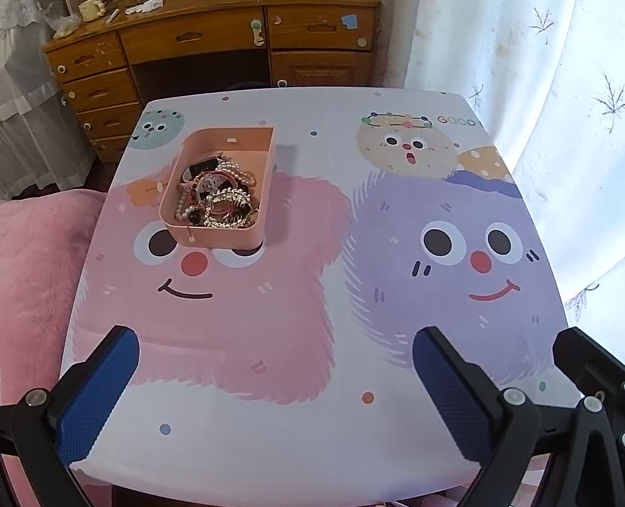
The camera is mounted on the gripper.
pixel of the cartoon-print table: (x=312, y=435)
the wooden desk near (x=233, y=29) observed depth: 81 centimeters.
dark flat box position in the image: Not in frame.
